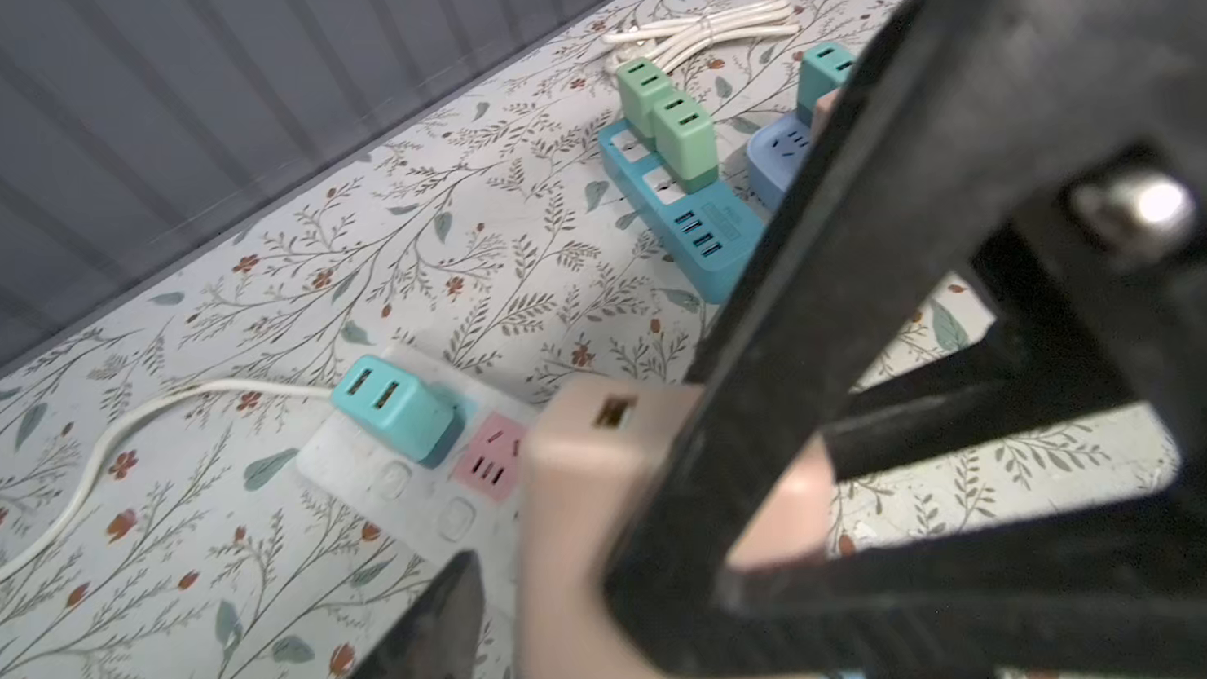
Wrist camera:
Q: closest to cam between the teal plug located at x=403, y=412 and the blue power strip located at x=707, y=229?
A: the teal plug
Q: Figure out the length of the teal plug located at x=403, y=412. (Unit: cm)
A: 5.1 cm
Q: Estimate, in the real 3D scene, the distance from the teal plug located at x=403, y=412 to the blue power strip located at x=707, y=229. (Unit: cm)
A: 18.9 cm
